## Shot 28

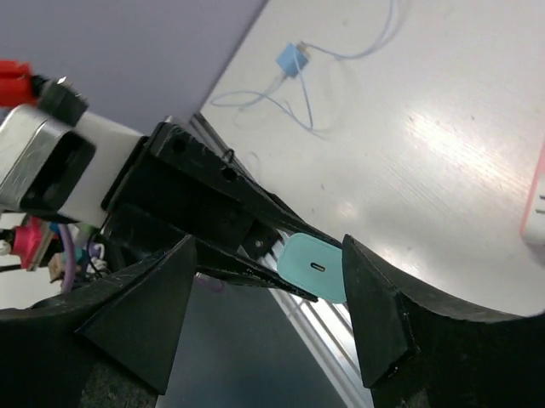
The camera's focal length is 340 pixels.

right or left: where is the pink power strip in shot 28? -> right
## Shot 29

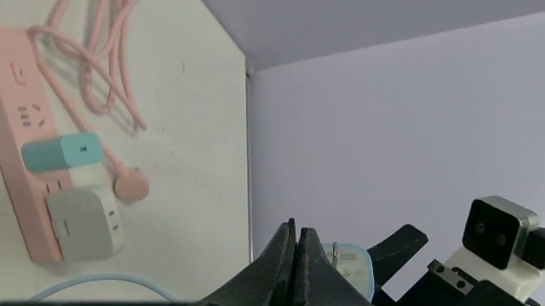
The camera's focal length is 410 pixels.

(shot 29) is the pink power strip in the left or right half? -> left
